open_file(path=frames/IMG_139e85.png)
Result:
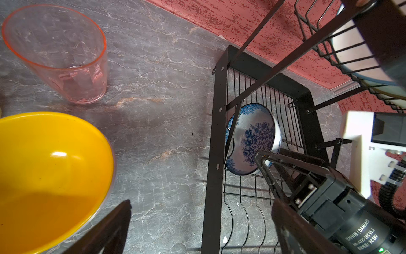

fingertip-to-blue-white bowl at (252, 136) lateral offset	right by 3.8 inches
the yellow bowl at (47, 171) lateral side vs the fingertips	left
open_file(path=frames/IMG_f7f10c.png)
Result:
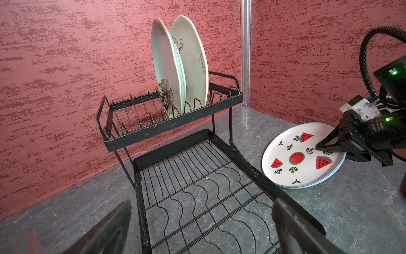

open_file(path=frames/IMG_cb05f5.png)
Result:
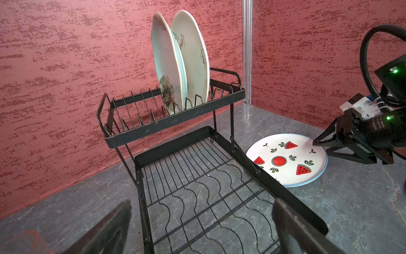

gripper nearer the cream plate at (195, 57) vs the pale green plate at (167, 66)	the cream plate
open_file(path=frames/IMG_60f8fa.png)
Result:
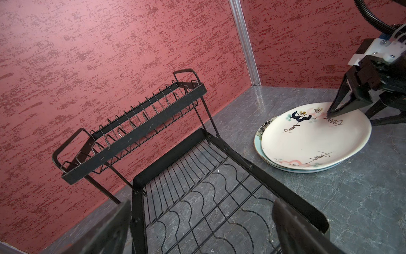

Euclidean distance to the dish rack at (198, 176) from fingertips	13.1 inches
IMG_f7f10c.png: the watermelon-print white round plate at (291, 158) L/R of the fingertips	right
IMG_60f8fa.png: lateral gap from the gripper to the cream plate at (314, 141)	right by 10.7 inches
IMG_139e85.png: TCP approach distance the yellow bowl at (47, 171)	2.3 inches
